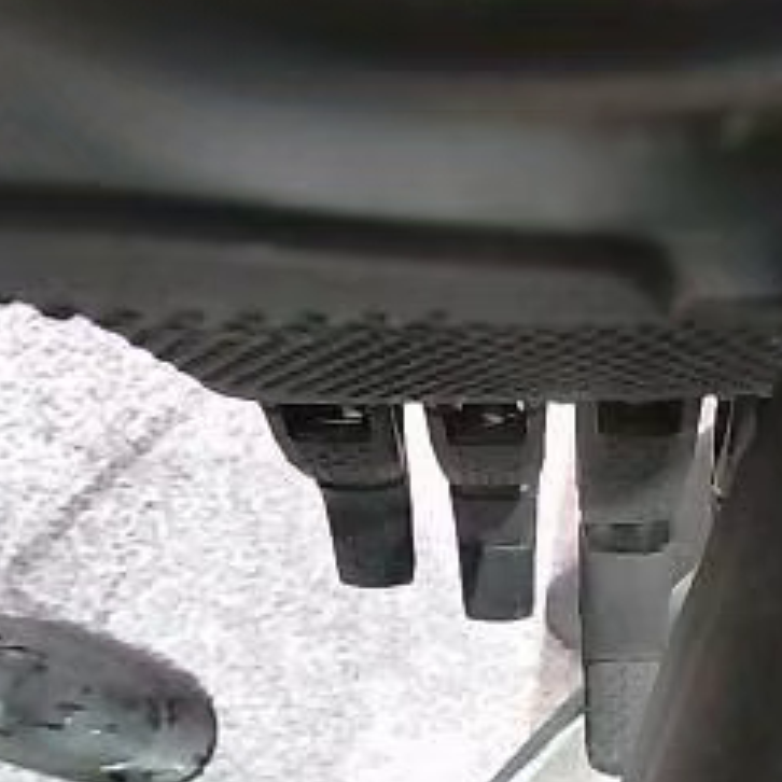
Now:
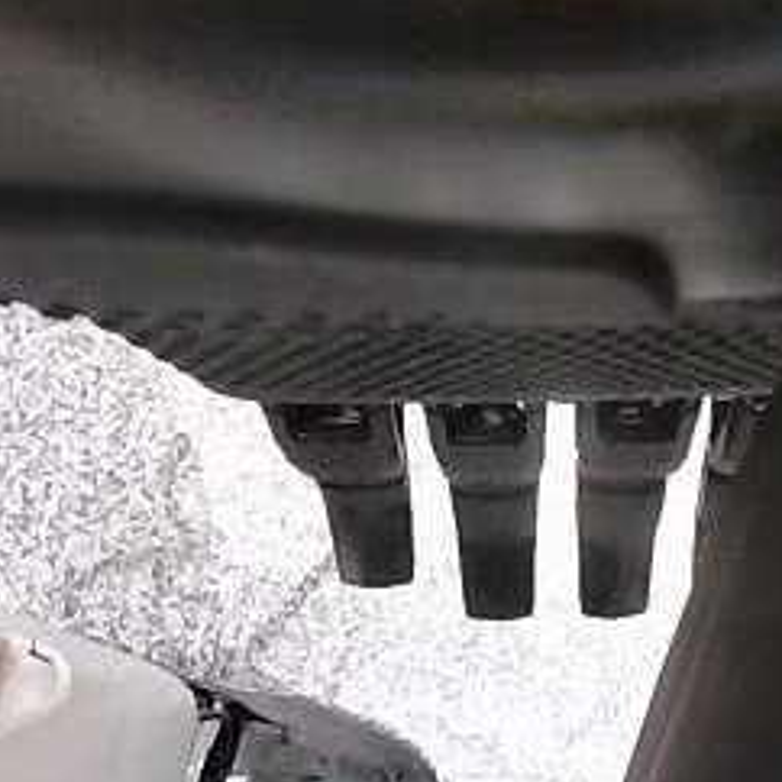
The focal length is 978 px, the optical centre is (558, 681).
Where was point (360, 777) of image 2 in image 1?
[126, 705]
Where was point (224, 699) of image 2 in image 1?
out of view
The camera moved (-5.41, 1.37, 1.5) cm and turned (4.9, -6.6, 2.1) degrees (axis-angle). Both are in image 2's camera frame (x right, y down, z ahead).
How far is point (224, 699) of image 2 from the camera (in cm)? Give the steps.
Match in image 1: out of view, so can't triangulate
Depth by eye ~ 44.7 cm
